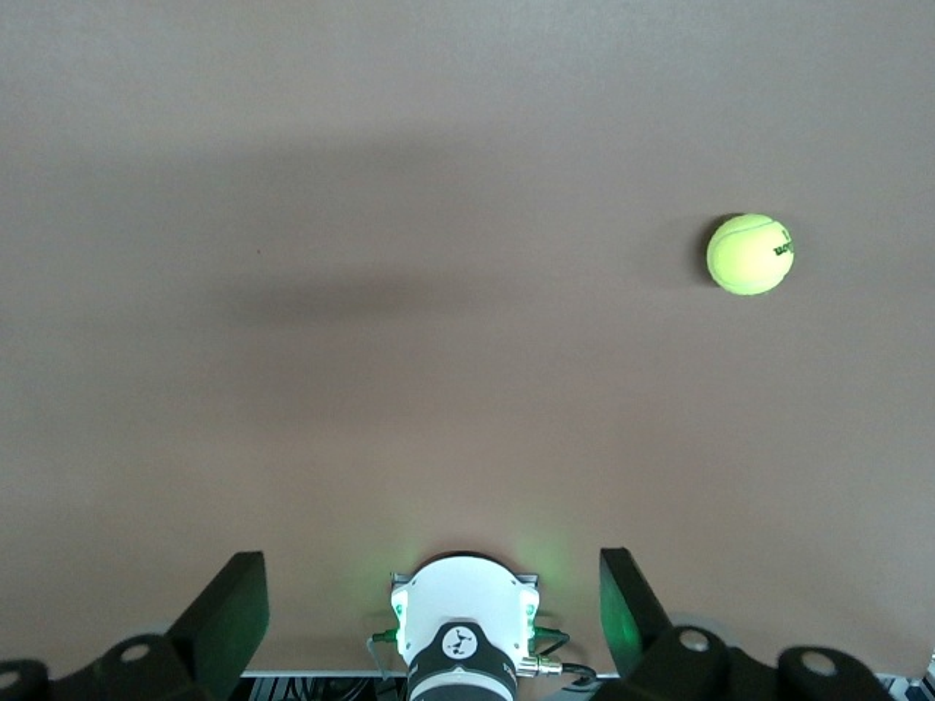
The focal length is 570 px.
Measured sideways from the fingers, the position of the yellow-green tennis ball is 0.247 meters right.
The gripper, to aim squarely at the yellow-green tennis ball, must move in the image up.
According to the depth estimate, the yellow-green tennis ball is 0.467 meters from the camera.
